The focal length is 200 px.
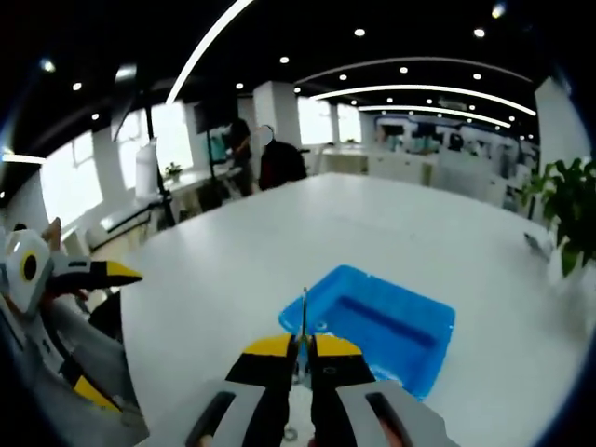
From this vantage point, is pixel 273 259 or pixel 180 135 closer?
pixel 273 259

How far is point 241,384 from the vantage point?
5.3 cm

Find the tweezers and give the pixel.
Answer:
[304, 321]

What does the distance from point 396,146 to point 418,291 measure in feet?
17.264

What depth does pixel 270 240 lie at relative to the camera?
0.466 metres

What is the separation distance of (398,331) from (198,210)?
288.1 centimetres

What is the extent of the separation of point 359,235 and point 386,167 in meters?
2.335

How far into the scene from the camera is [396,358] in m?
0.178

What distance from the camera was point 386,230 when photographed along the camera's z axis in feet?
1.499

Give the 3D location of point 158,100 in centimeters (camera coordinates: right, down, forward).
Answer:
(-298.2, -290.4, 257.6)

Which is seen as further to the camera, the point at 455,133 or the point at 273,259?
the point at 455,133

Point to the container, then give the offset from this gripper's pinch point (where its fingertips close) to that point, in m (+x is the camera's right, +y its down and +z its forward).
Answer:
(377,326), offset (0.096, 0.053, 0.099)

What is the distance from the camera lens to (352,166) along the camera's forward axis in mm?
3284

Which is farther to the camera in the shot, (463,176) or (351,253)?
(463,176)

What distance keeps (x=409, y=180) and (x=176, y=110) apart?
4618 mm

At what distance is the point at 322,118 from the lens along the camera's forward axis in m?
4.790

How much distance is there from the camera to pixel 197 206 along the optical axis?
2600 millimetres

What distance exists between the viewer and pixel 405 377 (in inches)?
6.04

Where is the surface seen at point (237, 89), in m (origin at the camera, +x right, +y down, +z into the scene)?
(-1.441, -3.364, 3.402)
